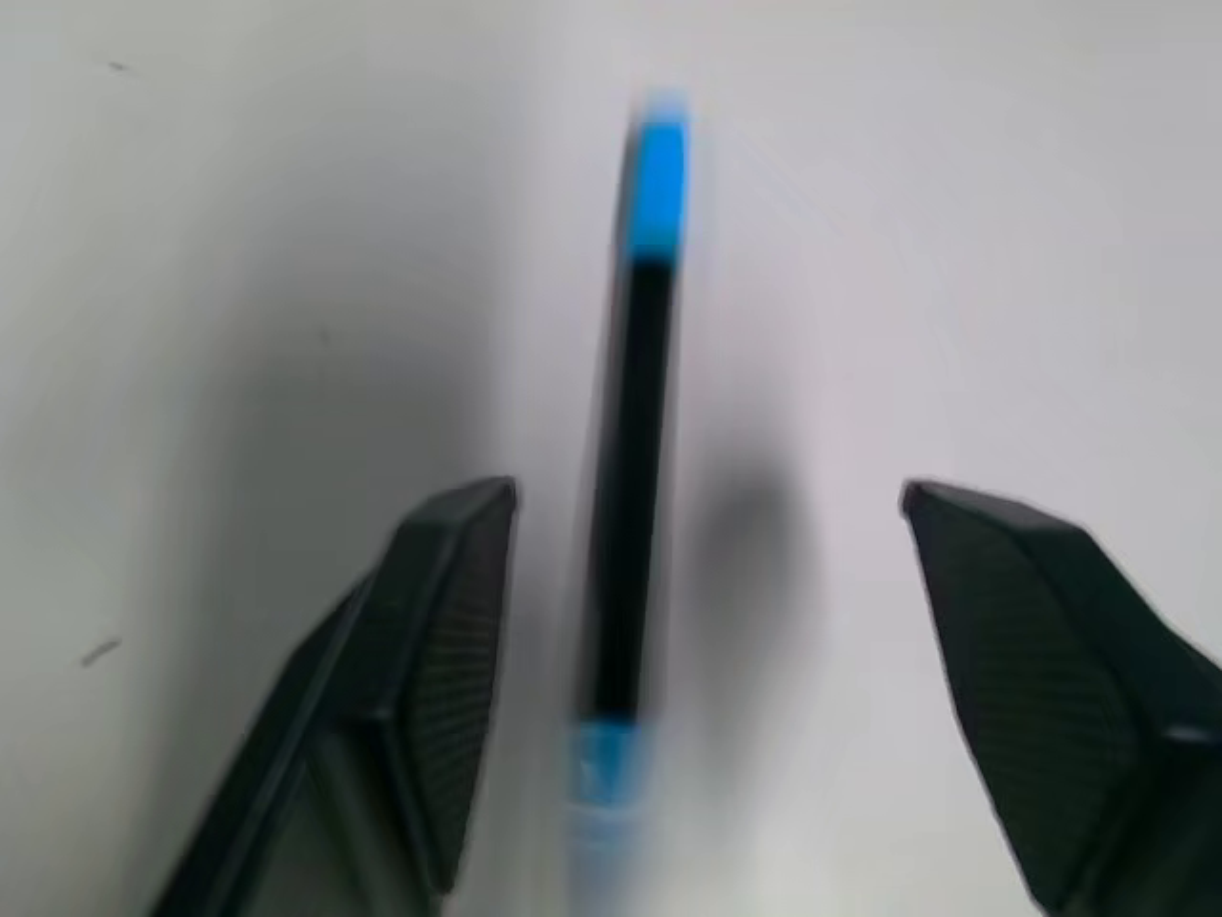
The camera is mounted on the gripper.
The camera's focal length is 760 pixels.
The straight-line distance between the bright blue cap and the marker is 62 mm.
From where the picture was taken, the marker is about 132 mm away.
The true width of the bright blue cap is 11 mm.
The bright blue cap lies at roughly 151 mm from the camera.
